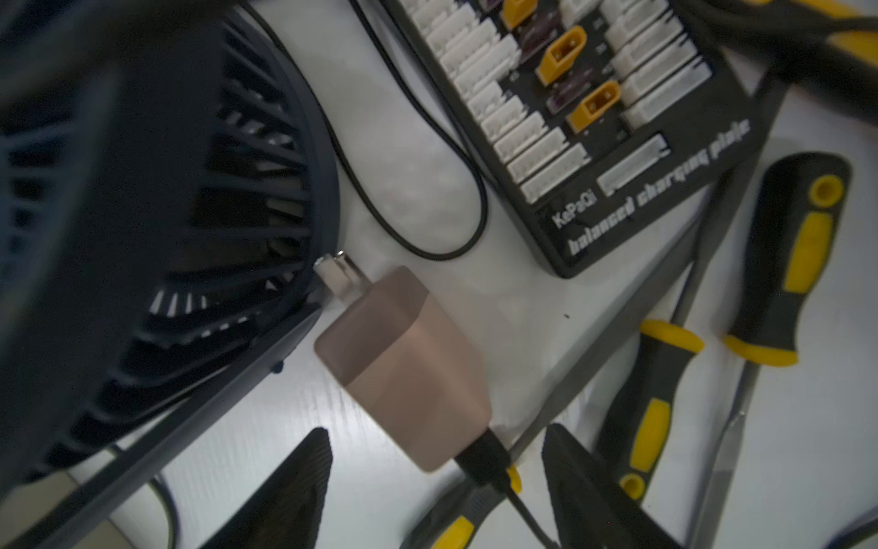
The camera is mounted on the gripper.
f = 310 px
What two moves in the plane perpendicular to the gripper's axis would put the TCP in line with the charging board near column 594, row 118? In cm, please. right 4.6 and up 8.5
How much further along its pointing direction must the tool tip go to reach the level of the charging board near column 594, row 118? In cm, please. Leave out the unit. 3.8
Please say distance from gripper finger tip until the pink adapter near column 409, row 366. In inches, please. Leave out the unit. 1.3
